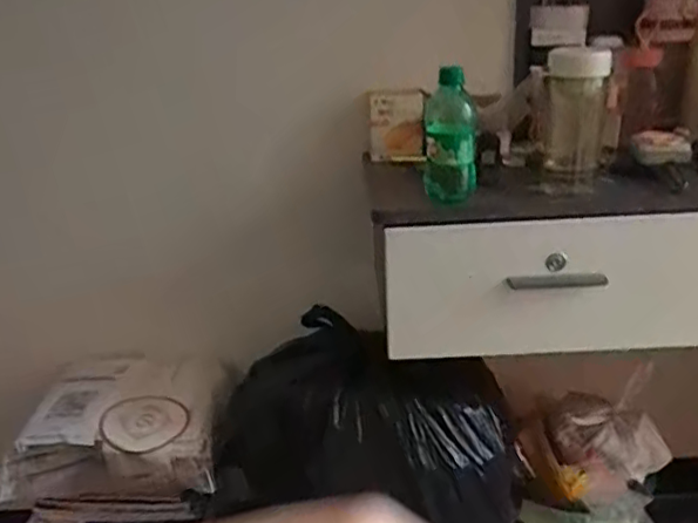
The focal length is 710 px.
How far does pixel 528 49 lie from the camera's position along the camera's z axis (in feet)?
3.816

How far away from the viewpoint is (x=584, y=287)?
2.909 feet

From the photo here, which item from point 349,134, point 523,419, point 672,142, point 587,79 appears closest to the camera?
point 587,79

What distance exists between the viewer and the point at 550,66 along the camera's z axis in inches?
34.40

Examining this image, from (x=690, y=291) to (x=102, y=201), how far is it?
0.805 metres

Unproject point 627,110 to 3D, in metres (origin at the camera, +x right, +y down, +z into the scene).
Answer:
(0.431, -0.234, 1.109)

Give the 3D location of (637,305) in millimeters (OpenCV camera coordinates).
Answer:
(362, 55, 898)

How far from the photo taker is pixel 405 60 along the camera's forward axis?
1.046m

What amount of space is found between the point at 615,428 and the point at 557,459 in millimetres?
112

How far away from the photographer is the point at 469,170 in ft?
2.907

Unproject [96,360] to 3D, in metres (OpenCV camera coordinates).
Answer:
(-0.426, 0.167, 1.182)

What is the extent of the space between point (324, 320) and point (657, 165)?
542 mm

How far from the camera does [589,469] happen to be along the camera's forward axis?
1114 millimetres

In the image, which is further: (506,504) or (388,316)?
(506,504)

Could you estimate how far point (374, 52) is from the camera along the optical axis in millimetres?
985

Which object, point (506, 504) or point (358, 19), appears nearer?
point (358, 19)

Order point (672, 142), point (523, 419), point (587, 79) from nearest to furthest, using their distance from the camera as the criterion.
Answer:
point (587, 79), point (672, 142), point (523, 419)

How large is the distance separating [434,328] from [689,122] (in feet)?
1.888

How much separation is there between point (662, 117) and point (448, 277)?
1.628 feet

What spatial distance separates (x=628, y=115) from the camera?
1119 mm

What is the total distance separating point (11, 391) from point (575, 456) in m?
0.945

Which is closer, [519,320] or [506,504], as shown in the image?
[519,320]

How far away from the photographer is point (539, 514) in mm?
1117
